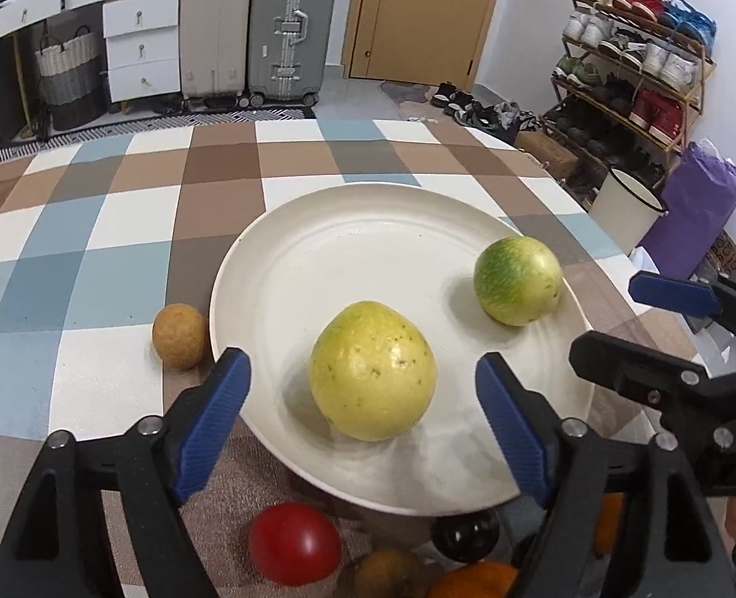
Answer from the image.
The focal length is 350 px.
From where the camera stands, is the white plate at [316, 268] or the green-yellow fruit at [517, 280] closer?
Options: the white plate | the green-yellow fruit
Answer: the green-yellow fruit
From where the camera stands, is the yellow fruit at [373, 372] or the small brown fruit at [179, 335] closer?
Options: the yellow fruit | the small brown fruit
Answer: the yellow fruit
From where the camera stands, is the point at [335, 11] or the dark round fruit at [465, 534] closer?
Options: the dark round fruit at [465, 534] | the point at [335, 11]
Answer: the dark round fruit at [465, 534]
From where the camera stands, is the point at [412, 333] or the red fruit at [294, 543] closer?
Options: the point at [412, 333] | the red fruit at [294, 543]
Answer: the red fruit at [294, 543]
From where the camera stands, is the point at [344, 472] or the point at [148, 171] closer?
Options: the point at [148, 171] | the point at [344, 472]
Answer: the point at [344, 472]
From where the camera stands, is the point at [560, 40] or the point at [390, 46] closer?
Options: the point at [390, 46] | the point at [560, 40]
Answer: the point at [560, 40]
